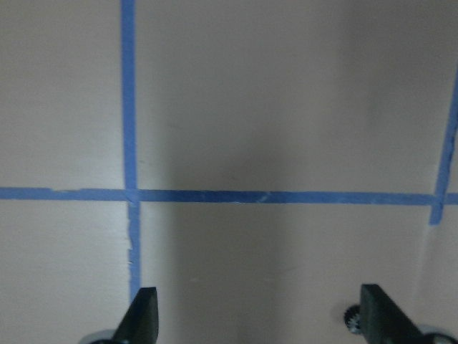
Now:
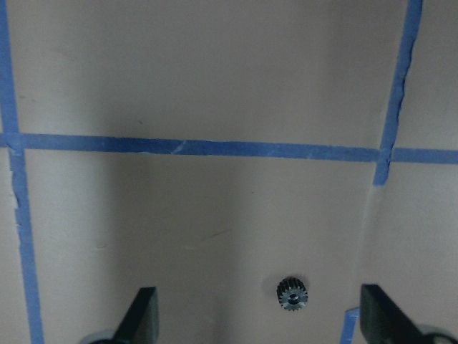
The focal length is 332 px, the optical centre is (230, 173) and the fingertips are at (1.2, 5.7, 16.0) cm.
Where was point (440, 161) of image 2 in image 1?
out of view
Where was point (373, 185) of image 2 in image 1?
[428, 225]
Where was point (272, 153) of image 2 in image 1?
[341, 200]
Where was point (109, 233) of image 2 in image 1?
[201, 269]
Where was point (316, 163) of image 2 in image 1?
[379, 207]
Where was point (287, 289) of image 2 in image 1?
[355, 316]
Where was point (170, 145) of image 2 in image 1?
[256, 195]
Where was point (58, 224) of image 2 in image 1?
[161, 261]
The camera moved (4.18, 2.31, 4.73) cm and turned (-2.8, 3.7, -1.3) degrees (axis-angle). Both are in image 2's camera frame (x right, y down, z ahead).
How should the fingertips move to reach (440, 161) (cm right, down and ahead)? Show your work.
Same point in image 1: out of view, so can't triangulate
Depth ≈ 22.8 cm
Right of the camera = (x - centre x) × depth / focal length = (440 - 230) × 22.8 / 332 = 14.4 cm
Down from the camera = (y - centre y) × depth / focal length = (161 - 173) × 22.8 / 332 = -0.8 cm
Offset = (right, down, depth) - fingertips = (14.4, -0.8, 22.8) - (1.2, 5.7, 16.0) = (13.2, -6.5, 6.8) cm
Between the fingers? no
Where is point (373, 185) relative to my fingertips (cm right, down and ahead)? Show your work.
Same point in image 1: (428, 225)
Lens distortion: small
Corrected for the turn = (428, 225) rotated by (2.8, -3.7, 1.3) degrees = (398, 211)
Disparity in y = 211 - 185 = 26 px
Pixels from centre = 211 - 173 = 38 px
Depth = (focal length × move down - pixels from centre × move ahead) / disparity = (332 × 2.31 - 38 × 4.73) / 26 = (766.92 - 179.74) / 26 = 587.18 / 26 = 22.6 cm
Right of the camera = (x - centre x) × depth / focal length = (373 - 230) × 22.6 / 332 = 9.7 cm
Down from the camera = (y - centre y) × depth / focal length = (185 - 173) × 22.6 / 332 = 0.8 cm
Offset = (right, down, depth) - fingertips = (9.7, 0.8, 22.6) - (1.2, 5.7, 16.0) = (8.5, -4.9, 6.6) cm
Between the fingers? no
